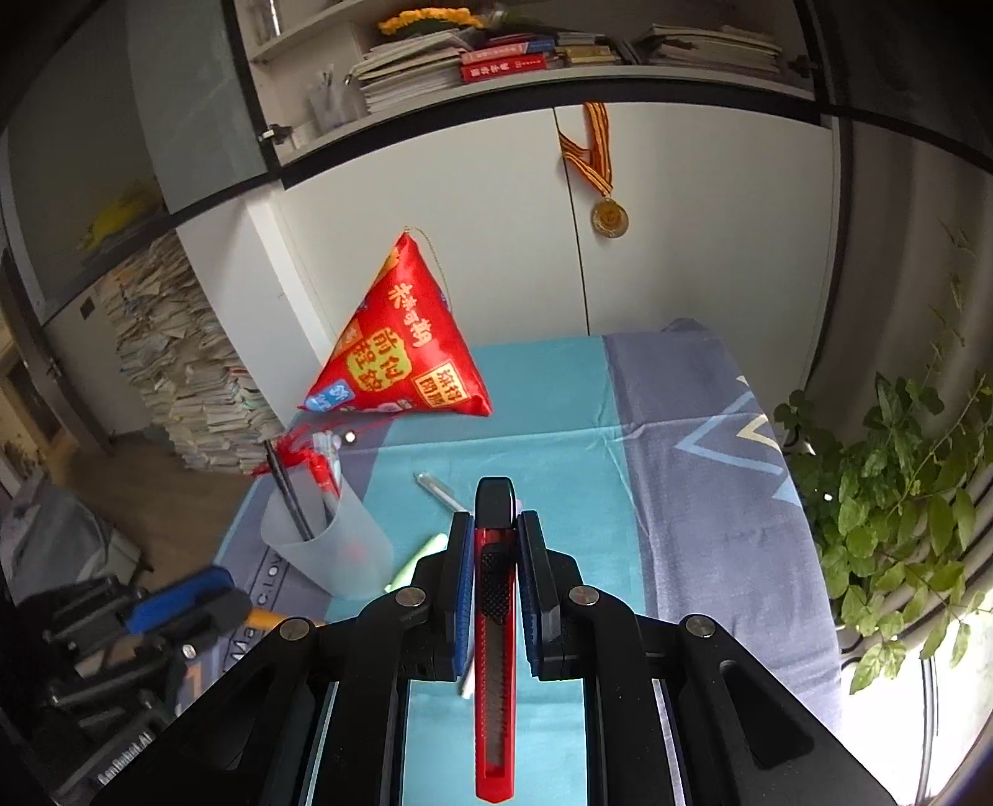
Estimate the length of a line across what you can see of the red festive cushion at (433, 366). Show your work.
Physical size ≈ 17.0 cm
Edges: (352, 318), (489, 400)
Size in pixels = √((489 − 352)² + (400 − 318)²) = 160 px
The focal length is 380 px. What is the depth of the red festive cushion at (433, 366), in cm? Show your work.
Depth = focal length × physical size ÷ size in pixels = 380 × 17.0 ÷ 160 = 40.4 cm
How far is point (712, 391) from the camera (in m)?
0.36
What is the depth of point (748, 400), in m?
0.34
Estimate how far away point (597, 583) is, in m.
0.25
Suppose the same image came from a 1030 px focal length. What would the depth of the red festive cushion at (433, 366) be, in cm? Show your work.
Depth = focal length × physical size ÷ size in pixels = 1030 × 17.0 ÷ 160 = 109.4 cm
